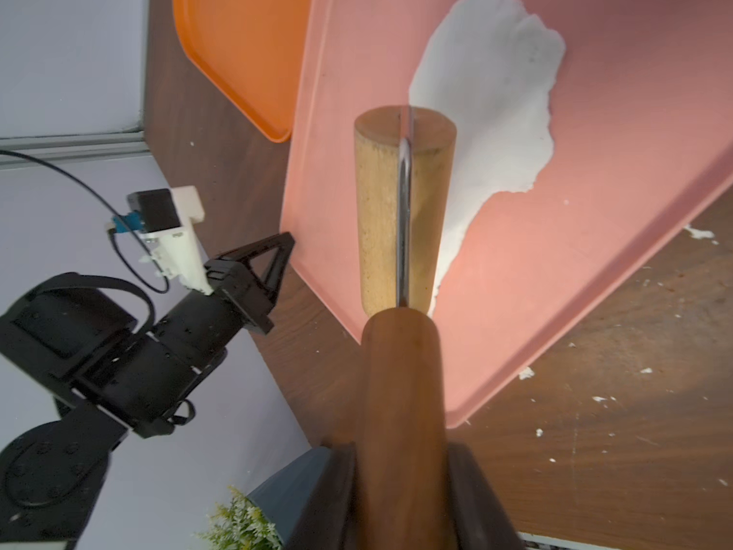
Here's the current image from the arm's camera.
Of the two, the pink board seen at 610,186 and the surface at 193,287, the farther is the surface at 193,287.
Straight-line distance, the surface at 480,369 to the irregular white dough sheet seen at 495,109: 17.9cm.
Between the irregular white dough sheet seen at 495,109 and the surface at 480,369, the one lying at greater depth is the surface at 480,369.
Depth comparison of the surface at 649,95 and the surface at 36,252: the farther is the surface at 36,252.
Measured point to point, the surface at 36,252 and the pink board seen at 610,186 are 77.2cm apart.
